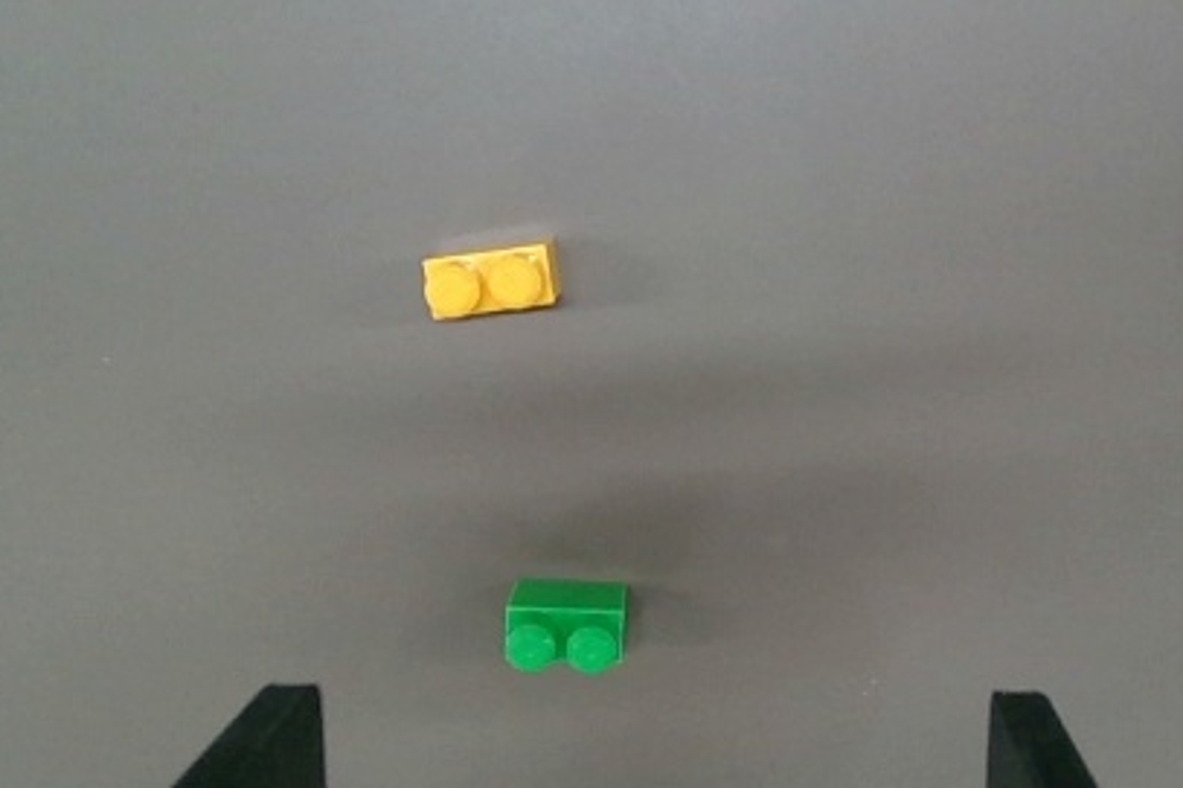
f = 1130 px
I'm curious how wide the green brick is.
Answer:
Approx. 4 cm
How long would the green brick be if I held it up to a ruler?
Answer:
Approx. 6 cm
Give the 3D distance separating the green brick at pixel [559, 623] and the yellow block at pixel [513, 277].
Answer:
Approx. 19 cm
